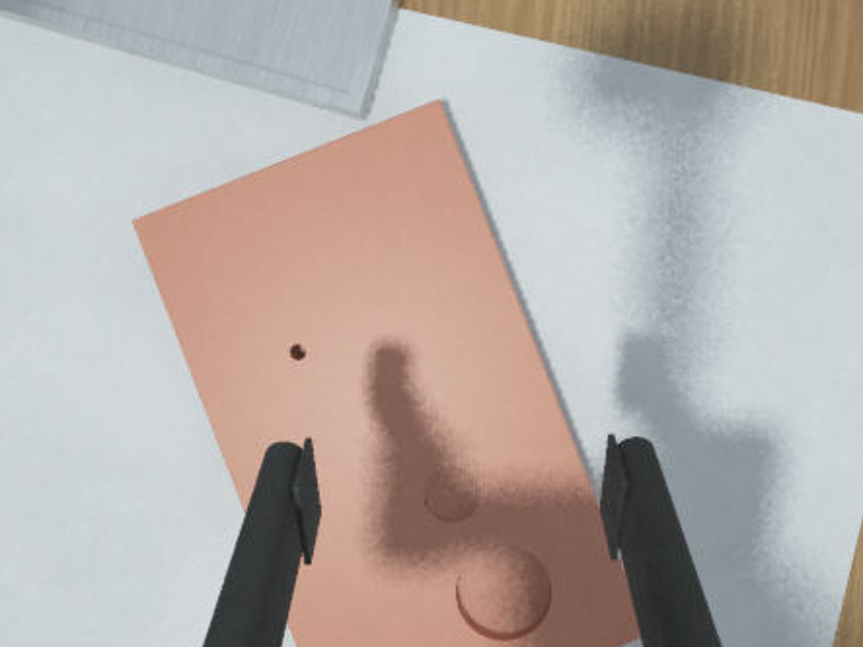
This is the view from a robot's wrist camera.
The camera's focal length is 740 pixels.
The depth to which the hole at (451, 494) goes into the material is 0.003 m.
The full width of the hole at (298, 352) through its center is 0.006 m.
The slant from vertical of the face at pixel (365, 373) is 90°.
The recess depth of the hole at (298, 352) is 0.009 m.
